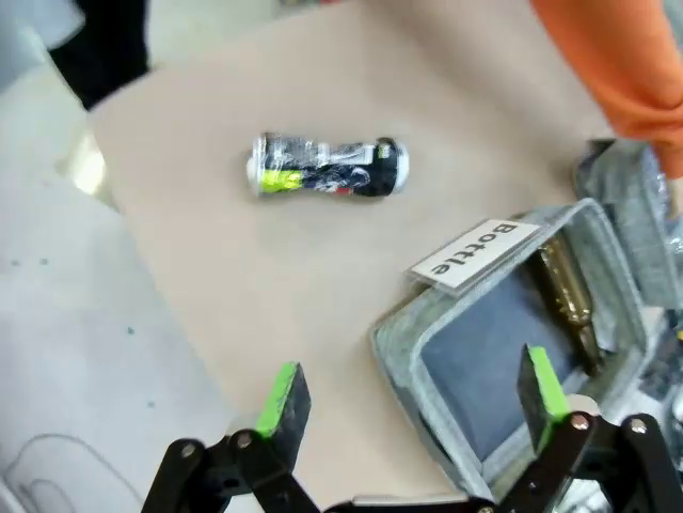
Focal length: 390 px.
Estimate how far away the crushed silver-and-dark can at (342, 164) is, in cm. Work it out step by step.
True span ≈ 13.6 cm
Endpoints: (248, 163), (408, 166)
Apparent span = √((408 − 248)² + (166 − 163)²) = 160 px
Depth = focal length × true span / apparent span = 390 × 13.6 / 160 = 33.1 cm
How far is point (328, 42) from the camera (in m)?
0.382
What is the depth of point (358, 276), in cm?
36.0
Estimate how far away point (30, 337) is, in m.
1.027
